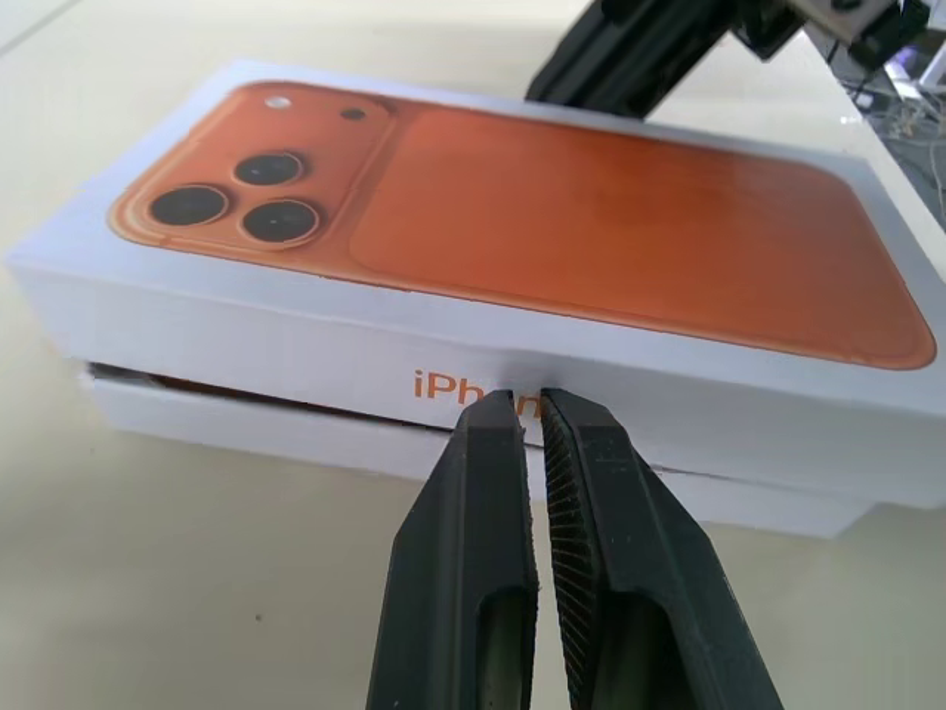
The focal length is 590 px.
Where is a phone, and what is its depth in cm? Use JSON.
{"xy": [432, 198], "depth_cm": 12.2}
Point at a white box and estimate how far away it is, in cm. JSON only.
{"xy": [714, 407], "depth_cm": 10.0}
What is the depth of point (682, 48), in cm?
15.4
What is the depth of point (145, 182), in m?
0.12
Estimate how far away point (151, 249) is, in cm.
10.5
